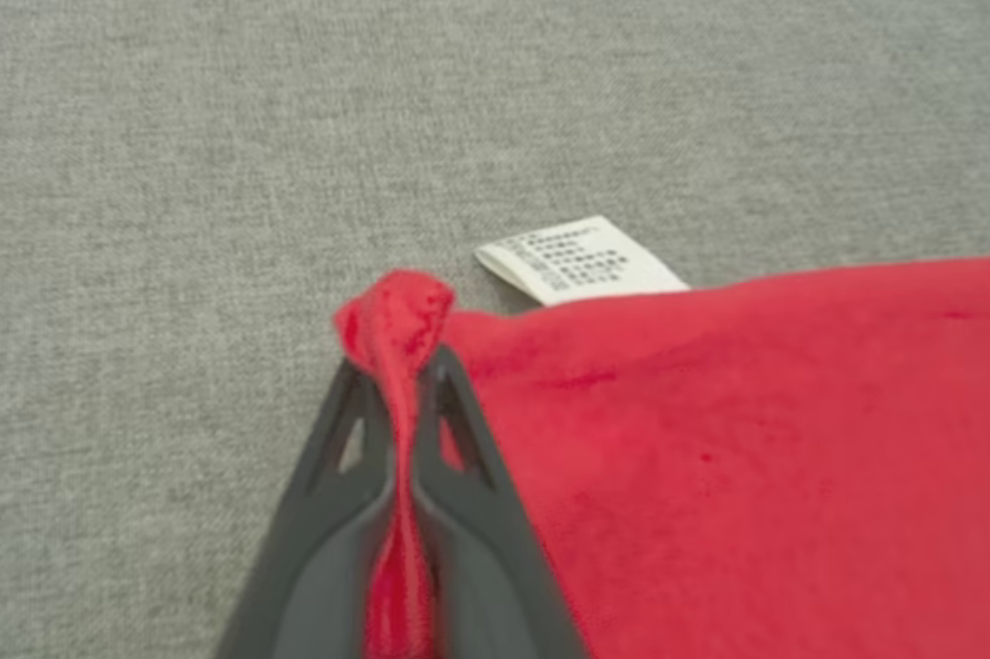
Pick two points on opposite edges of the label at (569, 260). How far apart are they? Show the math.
Actual size ≈ 2.9 cm
Endpoints: (487, 269), (650, 252)
Size in pixels = √((650 − 487)² + (269 − 252)²) = 164 px
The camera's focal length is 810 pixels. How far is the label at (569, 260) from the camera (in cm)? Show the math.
Distance from the camera = focal length × actual size / size in pixels = 810 × 2.9 / 164 = 14.3 cm
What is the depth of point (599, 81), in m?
0.168
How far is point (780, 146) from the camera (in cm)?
16.1
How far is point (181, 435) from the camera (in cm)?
12.4
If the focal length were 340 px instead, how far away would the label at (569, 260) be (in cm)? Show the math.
Distance from the camera = focal length × actual size / size in pixels = 340 × 2.9 / 164 = 6.0 cm
